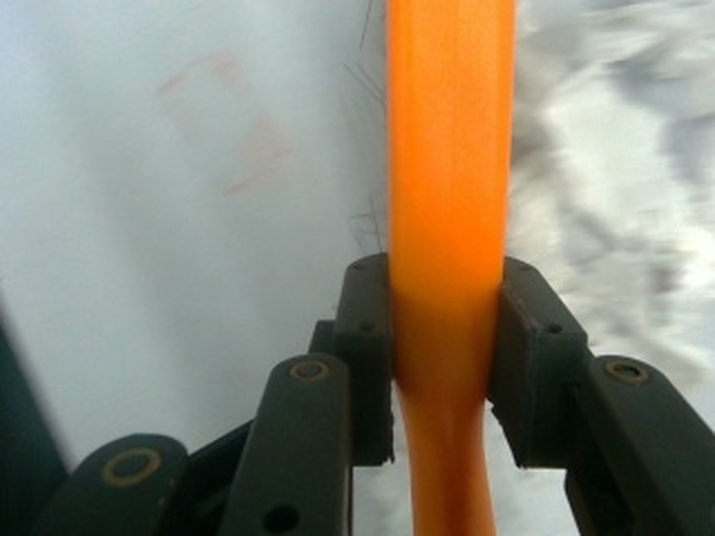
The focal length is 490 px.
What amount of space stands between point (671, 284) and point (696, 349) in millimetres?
22

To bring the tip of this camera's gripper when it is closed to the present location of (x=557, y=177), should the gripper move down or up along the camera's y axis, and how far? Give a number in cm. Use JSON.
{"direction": "up", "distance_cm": 3.5}

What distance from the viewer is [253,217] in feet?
0.540

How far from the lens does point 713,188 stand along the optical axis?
0.473 feet

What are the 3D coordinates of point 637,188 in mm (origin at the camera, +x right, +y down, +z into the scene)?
(88, -25, 146)

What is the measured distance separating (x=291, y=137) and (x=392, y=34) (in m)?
0.085

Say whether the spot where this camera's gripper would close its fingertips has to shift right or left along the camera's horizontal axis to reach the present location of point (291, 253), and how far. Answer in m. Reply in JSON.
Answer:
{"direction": "left", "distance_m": 0.039}

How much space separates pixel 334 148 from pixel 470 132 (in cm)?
8.5

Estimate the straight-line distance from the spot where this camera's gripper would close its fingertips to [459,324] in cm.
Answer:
2.4

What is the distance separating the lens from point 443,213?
0.084 metres

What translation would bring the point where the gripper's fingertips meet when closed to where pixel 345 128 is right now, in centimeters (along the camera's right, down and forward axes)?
(-2.1, -5.2, 4.8)

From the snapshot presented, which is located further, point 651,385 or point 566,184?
point 566,184

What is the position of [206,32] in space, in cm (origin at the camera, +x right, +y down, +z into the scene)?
(-4.9, -7.8, 16.4)

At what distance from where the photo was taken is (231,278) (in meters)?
0.166

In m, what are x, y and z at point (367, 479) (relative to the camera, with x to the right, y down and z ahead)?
(0.004, 0.070, 0.161)

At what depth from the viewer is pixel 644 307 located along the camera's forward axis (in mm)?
148

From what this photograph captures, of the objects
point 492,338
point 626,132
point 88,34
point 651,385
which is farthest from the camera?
point 88,34

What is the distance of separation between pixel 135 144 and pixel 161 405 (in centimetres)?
8.9

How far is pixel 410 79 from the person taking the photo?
80 millimetres

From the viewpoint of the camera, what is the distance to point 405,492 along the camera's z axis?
16.0cm

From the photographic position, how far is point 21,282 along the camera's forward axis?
17.5cm

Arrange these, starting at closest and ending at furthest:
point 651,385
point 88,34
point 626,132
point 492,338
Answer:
point 651,385 → point 492,338 → point 626,132 → point 88,34

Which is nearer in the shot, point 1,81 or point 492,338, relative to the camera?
point 492,338

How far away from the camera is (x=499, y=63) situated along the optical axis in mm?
79

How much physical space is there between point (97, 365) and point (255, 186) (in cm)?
8.3

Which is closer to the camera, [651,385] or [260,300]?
[651,385]
